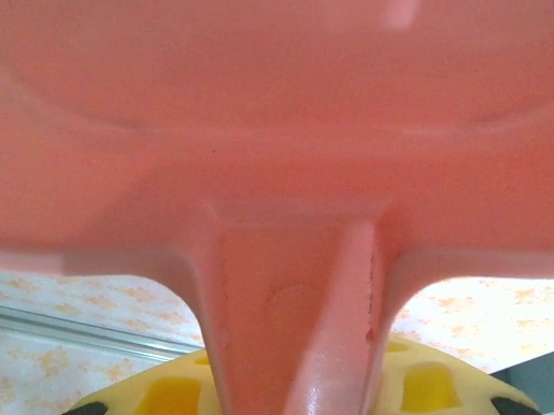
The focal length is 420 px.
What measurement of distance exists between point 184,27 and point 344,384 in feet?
0.205

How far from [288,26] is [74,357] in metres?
0.895

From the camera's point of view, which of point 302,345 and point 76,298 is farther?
point 76,298

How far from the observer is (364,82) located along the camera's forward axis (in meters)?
0.068

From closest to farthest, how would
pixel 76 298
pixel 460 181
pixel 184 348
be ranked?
pixel 460 181
pixel 76 298
pixel 184 348

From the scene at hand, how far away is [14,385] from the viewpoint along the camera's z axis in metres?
0.764

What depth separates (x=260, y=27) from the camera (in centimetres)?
6.6

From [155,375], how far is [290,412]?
0.024 metres

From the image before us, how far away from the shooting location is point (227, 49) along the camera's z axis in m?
0.067

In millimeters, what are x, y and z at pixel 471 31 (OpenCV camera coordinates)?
(31, -28, 65)

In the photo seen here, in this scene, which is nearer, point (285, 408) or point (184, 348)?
point (285, 408)

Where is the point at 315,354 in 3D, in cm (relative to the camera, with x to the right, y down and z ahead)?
(0.6, 2.3, 6.7)

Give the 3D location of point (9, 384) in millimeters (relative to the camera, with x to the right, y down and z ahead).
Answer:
(-470, 310, 764)

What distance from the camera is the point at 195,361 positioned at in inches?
3.08

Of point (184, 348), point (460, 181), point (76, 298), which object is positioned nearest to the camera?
point (460, 181)

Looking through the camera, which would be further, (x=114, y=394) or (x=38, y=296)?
(x=38, y=296)

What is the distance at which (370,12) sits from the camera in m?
0.065

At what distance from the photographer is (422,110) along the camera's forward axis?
6.9 cm

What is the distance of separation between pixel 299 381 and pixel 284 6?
60mm

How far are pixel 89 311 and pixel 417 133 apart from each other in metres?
0.822

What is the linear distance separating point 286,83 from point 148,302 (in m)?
0.709

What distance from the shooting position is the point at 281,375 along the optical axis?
6.9cm

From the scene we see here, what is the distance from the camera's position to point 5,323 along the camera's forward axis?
797 mm
